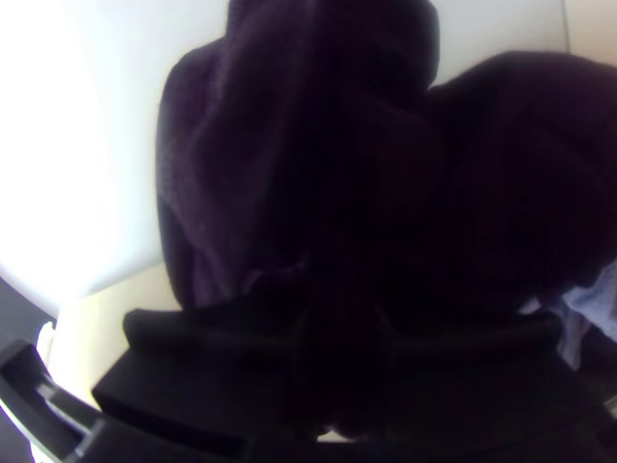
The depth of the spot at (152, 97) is 36.3 centimetres.
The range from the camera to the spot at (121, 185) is 48.6 centimetres.
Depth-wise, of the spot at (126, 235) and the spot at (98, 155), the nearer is the spot at (98, 155).
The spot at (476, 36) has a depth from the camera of 30.6 centimetres.
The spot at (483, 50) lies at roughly 31.9 centimetres from the camera.
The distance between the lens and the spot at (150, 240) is 60.3 centimetres.
